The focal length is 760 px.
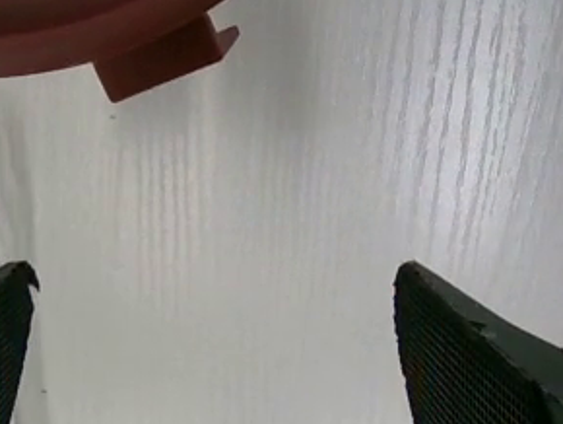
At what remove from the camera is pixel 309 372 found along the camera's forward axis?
0.840ft

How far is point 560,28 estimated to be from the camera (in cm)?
21.2

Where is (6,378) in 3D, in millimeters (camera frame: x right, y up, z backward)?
(-48, -29, -130)

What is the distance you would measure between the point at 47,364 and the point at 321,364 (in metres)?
0.092

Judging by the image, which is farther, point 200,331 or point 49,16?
point 200,331

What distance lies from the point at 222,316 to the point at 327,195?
53mm

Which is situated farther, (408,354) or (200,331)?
(200,331)

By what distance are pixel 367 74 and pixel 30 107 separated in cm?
9.9

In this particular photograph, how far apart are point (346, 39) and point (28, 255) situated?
4.70 inches

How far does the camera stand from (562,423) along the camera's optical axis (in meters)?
0.082

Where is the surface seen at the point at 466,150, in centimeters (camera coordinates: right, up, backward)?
(5.4, 1.8, -22.6)

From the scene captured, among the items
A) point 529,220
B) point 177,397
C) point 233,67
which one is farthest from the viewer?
point 177,397

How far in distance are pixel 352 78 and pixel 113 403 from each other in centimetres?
13.6

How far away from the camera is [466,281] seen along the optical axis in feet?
0.796

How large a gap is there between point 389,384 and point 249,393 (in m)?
0.046

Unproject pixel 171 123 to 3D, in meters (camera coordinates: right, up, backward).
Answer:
(-0.032, 0.026, -0.221)

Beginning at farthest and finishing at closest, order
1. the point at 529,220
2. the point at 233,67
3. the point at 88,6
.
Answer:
1. the point at 529,220
2. the point at 233,67
3. the point at 88,6

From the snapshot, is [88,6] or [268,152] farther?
[268,152]

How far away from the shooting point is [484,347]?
10.4 cm

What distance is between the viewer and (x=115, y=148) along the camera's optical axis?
0.735ft

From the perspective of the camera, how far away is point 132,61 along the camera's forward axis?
0.123 m

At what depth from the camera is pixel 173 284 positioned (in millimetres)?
242

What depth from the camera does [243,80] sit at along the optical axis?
21.6 cm
